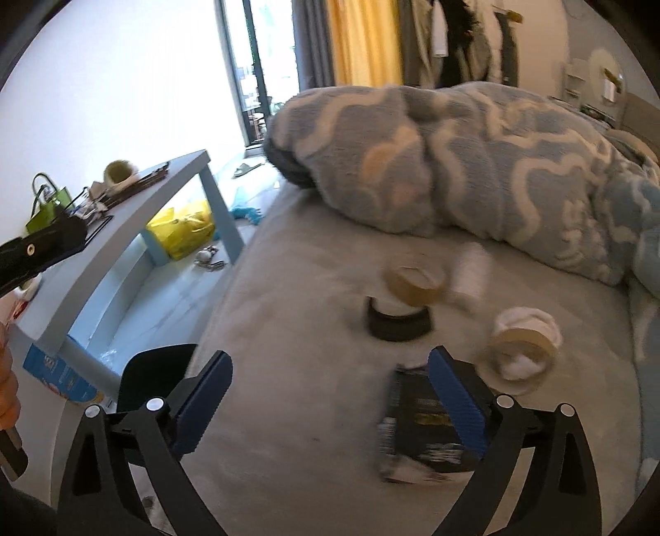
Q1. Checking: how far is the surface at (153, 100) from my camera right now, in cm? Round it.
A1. approximately 84 centimeters

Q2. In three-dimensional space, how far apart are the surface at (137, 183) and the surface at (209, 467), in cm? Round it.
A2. approximately 70 centimeters

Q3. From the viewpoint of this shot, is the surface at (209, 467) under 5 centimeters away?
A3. no

